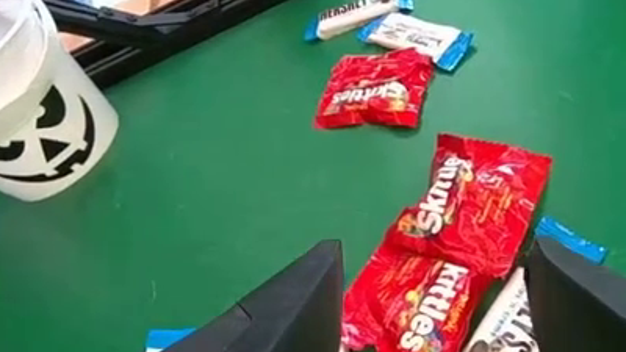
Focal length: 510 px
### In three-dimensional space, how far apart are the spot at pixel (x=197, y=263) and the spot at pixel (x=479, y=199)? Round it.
I get 0.18 m.

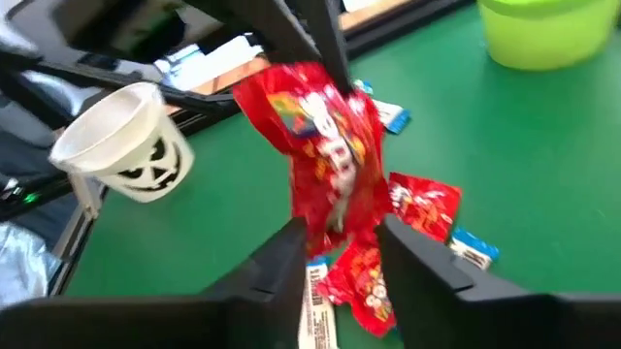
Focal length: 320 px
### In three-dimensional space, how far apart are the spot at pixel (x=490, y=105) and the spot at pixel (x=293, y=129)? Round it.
I get 0.30 m.

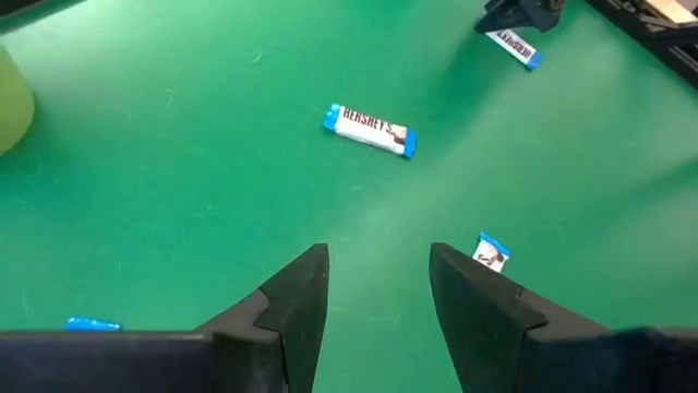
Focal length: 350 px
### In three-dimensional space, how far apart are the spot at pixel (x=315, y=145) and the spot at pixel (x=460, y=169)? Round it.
I get 0.15 m.

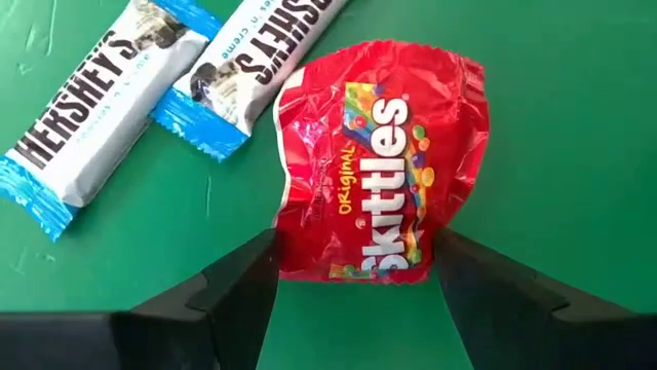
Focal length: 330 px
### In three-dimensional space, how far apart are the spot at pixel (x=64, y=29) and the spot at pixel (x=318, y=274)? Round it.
I get 0.13 m.

